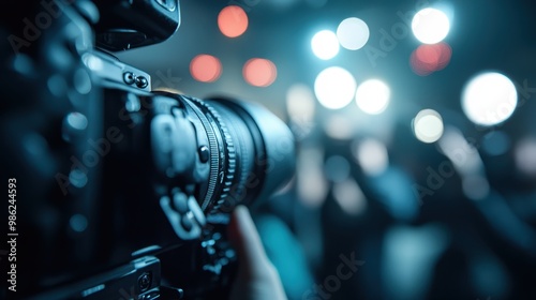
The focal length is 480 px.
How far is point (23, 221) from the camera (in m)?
0.23
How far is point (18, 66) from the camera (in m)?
0.23
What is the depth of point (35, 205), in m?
0.23
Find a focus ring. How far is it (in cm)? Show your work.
Position in the image: (228, 154)
Edges: (211, 106), (224, 201)
Apparent size = √((224 - 211)² + (201 - 106)²) = 96 px
True size ≈ 7.3 cm
Distance from the camera = focal length × true size / apparent size = 480 × 7.3 / 96 = 36.5 cm
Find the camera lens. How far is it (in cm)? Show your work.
Position in the image: (242, 152)
Edges: (234, 100), (251, 205)
Apparent size = √((251 - 234)² + (205 - 100)²) = 106 px
True size ≈ 9.1 cm
Distance from the camera = focal length × true size / apparent size = 480 × 9.1 / 106 = 41.2 cm
